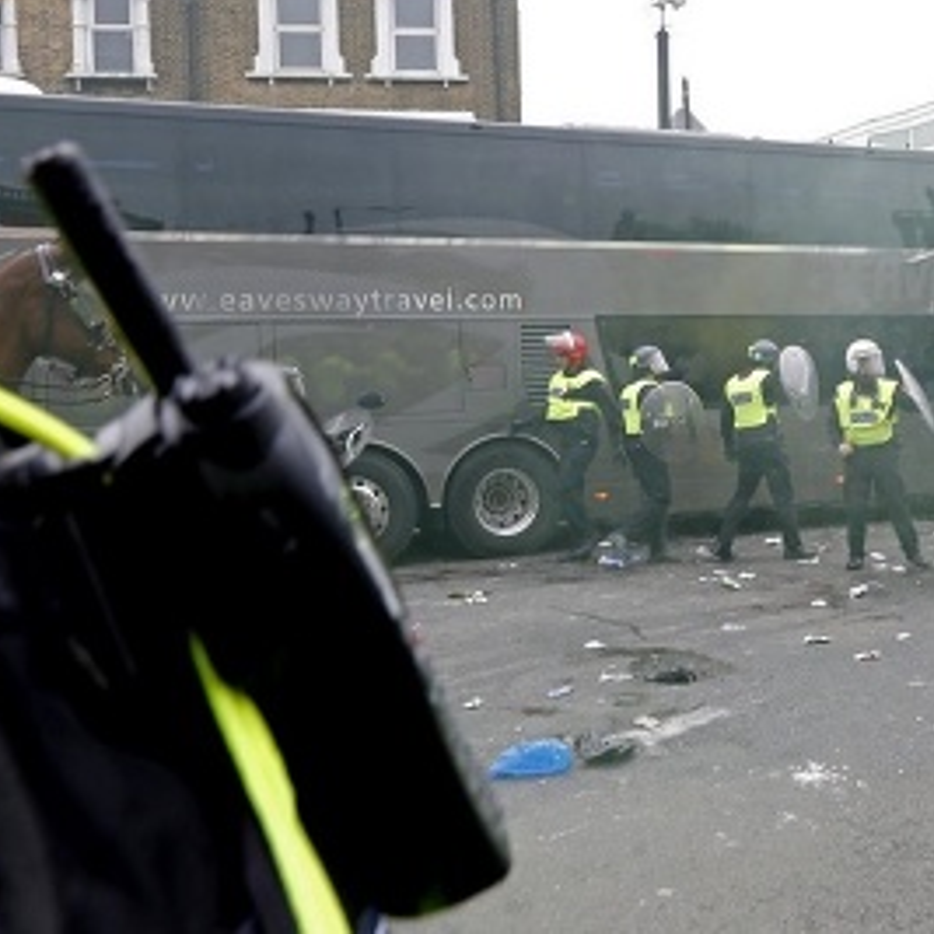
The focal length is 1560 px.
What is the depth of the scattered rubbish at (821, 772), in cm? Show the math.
Edges: (790, 777), (839, 771)
Physical size ≈ 19.9 cm
Size in the image = √((839 − 790)² + (777 − 771)²) = 49 px
Distance from the camera = focal length × physical size ÷ size in the image = 1560 × 19.9 ÷ 49 = 633.6 cm
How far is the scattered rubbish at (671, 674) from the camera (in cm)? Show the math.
Edges: (645, 676), (699, 675)
Physical size ≈ 28.3 cm
Size in the image = √((699 − 645)² + (676 − 675)²) = 54 px
Distance from the camera = focal length × physical size ÷ size in the image = 1560 × 28.3 ÷ 54 = 817.6 cm
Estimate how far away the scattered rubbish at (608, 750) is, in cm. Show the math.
Edges: (578, 754), (640, 745)
Physical size ≈ 26.7 cm
Size in the image = √((640 − 578)² + (754 − 745)²) = 63 px
Distance from the camera = focal length × physical size ÷ size in the image = 1560 × 26.7 ÷ 63 = 661.1 cm
